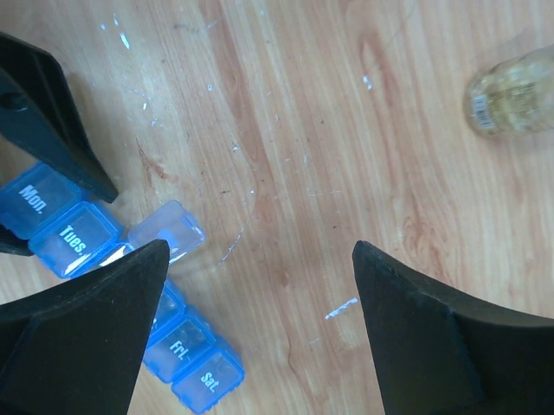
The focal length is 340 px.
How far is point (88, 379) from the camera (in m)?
0.088
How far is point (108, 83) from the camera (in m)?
0.195
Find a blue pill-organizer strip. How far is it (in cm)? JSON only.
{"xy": [74, 233], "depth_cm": 17.9}
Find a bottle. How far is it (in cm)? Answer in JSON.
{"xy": [508, 99], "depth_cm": 20.4}
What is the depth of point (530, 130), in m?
0.206
